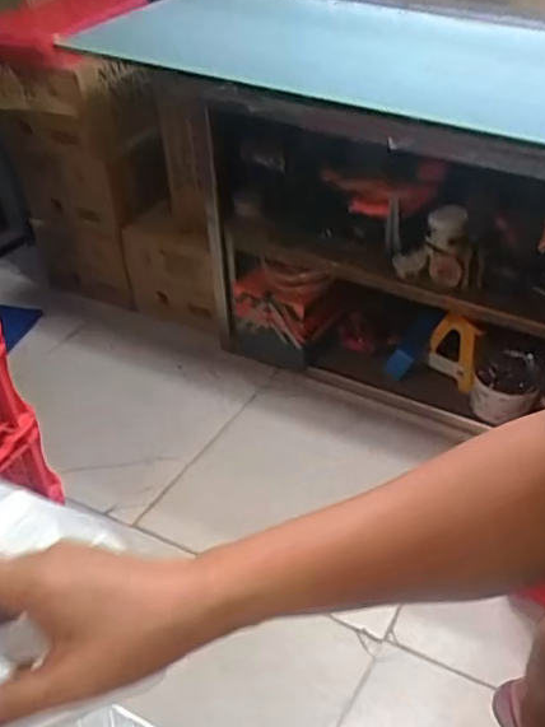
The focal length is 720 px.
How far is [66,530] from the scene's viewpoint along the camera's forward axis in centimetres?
44.0

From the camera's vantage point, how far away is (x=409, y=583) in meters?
0.346

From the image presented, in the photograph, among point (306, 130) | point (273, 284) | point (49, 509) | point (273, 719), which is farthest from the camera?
point (273, 284)

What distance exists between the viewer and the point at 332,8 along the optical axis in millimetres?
1647

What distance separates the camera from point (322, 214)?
63.01 inches

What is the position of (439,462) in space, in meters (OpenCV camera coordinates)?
(0.087, 0.052, 0.367)

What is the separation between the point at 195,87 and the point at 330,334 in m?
0.578

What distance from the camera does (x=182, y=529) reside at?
1.439 m

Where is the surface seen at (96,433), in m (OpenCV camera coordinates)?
(-0.390, 0.163, 1.636)

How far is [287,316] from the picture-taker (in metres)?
1.637

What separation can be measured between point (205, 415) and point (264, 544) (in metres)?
1.360

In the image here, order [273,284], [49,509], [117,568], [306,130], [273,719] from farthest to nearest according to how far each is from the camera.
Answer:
[273,284] → [306,130] → [273,719] → [49,509] → [117,568]

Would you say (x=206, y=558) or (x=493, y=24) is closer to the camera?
(x=206, y=558)

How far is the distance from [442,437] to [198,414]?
566mm

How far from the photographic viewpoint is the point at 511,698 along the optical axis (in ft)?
3.726

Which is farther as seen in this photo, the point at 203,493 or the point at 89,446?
the point at 89,446

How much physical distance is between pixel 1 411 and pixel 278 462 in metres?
0.572

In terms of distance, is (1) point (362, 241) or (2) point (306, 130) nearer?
(2) point (306, 130)

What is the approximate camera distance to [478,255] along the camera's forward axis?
4.741 feet

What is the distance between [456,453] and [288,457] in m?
1.172

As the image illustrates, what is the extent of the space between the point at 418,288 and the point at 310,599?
3.860 ft

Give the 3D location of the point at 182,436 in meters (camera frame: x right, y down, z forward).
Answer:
(-0.204, 0.172, 1.667)

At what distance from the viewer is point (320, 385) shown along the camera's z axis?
169.8cm
